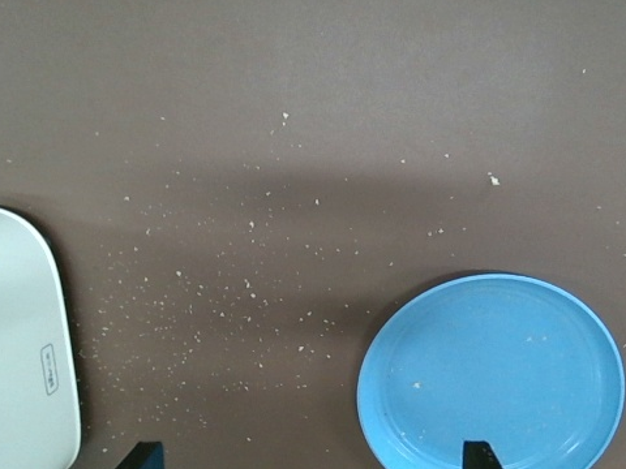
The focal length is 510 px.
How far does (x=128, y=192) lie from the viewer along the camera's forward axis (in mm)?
387

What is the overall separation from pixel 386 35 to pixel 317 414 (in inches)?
11.58

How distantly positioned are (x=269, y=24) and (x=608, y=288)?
1.019 ft

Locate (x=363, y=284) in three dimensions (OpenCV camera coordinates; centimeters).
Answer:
(3.8, 3.8, 38.2)

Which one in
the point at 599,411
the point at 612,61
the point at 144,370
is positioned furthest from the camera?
the point at 144,370

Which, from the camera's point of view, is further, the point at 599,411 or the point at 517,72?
the point at 599,411

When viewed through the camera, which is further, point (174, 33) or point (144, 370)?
point (144, 370)

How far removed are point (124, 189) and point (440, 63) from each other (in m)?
0.245

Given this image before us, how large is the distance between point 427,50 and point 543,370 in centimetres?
25.1

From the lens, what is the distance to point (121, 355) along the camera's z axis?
417 mm

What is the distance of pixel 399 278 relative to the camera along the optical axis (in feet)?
1.240

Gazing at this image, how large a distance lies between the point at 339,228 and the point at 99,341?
21.7 cm

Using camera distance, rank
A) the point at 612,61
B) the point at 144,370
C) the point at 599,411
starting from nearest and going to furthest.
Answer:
the point at 612,61 < the point at 599,411 < the point at 144,370

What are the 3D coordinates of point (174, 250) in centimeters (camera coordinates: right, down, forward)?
(-10.5, 1.3, 39.3)

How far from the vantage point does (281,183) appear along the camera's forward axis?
373mm

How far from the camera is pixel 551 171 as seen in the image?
13.76 inches

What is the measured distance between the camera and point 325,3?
1.130 feet

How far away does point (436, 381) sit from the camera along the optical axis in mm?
383

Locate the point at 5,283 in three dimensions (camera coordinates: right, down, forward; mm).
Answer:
(-200, 32, 340)

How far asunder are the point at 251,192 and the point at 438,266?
0.491 ft

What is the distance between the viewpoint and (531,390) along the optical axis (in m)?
0.375

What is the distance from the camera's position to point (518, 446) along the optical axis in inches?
15.16

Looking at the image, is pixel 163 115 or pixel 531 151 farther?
pixel 163 115
